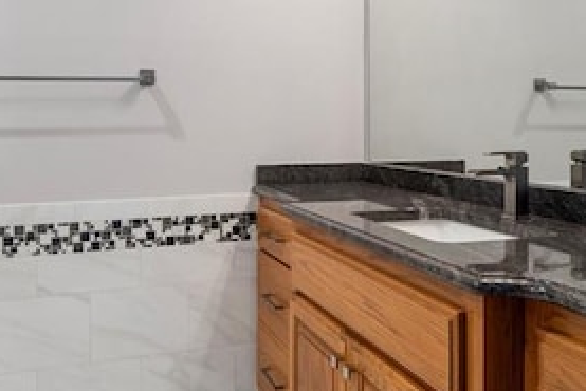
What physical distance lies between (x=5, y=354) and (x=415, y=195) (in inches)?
55.6

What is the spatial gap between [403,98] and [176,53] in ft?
2.67

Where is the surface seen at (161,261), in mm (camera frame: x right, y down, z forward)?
(-453, 217, 2308)

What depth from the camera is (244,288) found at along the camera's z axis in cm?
242

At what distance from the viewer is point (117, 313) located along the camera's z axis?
7.46 ft

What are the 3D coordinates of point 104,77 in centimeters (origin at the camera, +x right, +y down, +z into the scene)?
(-63, -40, 216)

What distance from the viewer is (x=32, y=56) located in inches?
82.4

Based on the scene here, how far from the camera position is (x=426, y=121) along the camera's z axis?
86.3 inches

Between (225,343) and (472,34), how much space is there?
136 centimetres

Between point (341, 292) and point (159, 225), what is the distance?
3.32 feet

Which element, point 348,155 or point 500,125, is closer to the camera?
point 500,125

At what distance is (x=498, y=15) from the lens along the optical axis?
187 cm

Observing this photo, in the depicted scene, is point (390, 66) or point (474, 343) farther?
point (390, 66)

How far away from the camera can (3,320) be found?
216cm

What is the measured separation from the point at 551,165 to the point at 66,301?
1.56m

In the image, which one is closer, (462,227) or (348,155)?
(462,227)

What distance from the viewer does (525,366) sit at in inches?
40.4

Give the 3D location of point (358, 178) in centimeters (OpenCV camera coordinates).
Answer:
(25, -7, 251)

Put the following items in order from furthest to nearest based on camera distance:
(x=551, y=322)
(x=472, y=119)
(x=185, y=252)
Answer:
(x=185, y=252) → (x=472, y=119) → (x=551, y=322)

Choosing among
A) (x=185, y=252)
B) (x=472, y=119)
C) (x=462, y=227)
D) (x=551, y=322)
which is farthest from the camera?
(x=185, y=252)

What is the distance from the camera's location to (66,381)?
2245 millimetres

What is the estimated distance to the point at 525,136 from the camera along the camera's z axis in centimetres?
173

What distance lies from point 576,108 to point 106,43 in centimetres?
147
